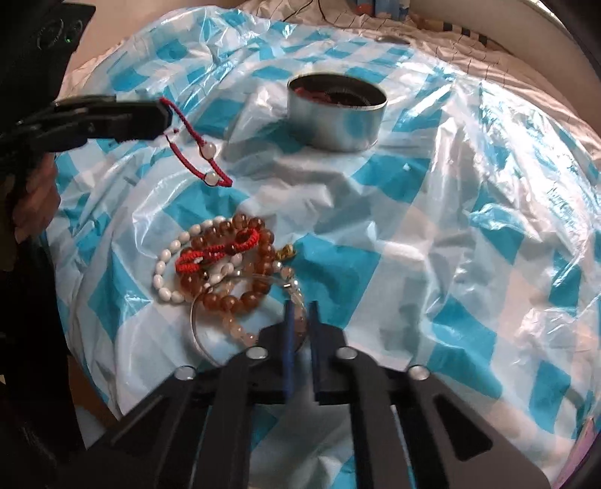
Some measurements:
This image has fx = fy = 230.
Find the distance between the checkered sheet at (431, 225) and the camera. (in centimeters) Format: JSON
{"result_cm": 14.7}
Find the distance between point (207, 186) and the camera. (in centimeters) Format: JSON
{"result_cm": 18.0}
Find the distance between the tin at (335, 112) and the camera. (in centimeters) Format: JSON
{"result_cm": 16.3}
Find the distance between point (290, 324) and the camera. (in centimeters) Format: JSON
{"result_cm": 10.0}
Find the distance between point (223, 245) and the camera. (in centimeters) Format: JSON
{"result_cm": 14.4}
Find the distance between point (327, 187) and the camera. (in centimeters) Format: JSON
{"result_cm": 17.0}
